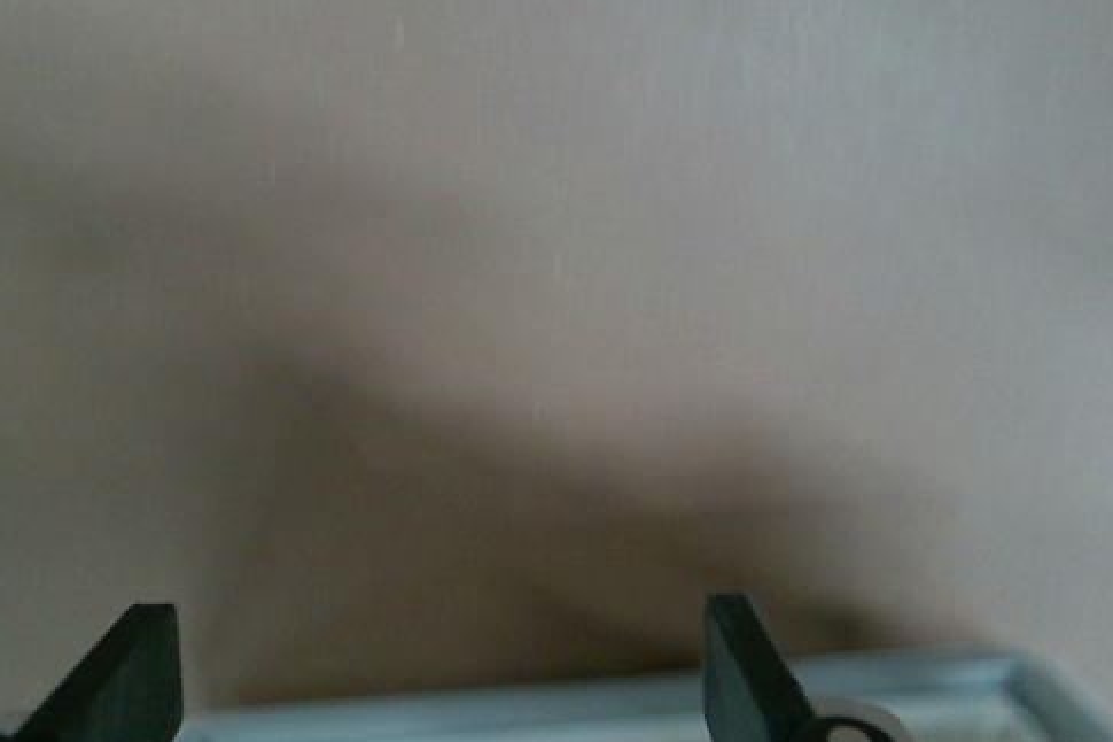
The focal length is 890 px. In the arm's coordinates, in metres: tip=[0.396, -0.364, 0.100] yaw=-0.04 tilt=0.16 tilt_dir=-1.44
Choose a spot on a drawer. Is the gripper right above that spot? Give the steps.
Drawer: pixel (634, 733)
Spot straight below the gripper: (458, 403)
Gap right in the image ≈ 0.051 m
Gap up in the image ≈ -0.096 m
Image right, in the arm's axes = (cos(yaw), sin(yaw)) = (cos(-0.04), sin(-0.04)) = (0.999, -0.040)
Image up, in the arm's axes = (-sin(yaw), cos(yaw)) = (0.040, 0.999)
Move = gap right * image right + gap up * image up = 0.051 * (0.999, -0.040) + (-0.096) * (0.040, 0.999) = (0.047, -0.098) m
New position = tip + move = (0.396, -0.364) + (0.047, -0.098) = (0.443, -0.462) m
Distance to move = sqrt(0.047^2 + (-0.098)^2) = 0.109 m
Lined up (within 0.02 m)? 0.109 >= 0.02, so no
